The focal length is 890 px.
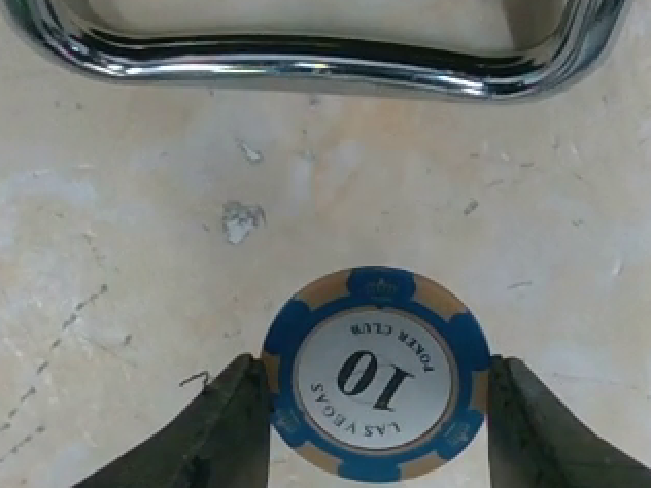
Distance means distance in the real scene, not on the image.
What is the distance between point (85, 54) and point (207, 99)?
25 mm

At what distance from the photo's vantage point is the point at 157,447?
0.343ft

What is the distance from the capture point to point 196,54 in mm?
175

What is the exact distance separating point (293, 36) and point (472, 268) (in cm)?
6.1

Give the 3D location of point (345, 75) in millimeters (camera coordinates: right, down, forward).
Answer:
(4, -33, 173)

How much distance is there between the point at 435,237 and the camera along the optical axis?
0.19m

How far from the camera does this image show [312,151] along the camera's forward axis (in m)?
0.19

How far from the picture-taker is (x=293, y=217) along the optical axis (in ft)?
0.62

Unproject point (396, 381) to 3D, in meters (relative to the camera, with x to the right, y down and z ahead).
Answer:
(0.012, 0.023, 0.149)

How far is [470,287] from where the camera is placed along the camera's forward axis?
189 millimetres

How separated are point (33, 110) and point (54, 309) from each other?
0.04 meters

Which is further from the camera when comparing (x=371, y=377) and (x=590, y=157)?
(x=590, y=157)

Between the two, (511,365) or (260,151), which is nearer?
(511,365)

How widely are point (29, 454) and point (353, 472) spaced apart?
0.281 feet

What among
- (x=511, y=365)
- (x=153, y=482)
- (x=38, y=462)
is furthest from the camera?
(x=38, y=462)

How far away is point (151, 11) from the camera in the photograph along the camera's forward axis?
0.597 feet

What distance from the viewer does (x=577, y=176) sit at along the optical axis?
18.3 cm

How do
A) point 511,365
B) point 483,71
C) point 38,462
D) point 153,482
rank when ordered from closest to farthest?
point 153,482 → point 511,365 → point 483,71 → point 38,462

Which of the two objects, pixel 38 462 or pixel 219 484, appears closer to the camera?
pixel 219 484

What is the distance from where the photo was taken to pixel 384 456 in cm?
15.3

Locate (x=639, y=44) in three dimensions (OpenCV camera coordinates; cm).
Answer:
(6.4, -4.0, 17.7)

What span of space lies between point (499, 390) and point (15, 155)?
116 millimetres

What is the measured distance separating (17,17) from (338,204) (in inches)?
2.78
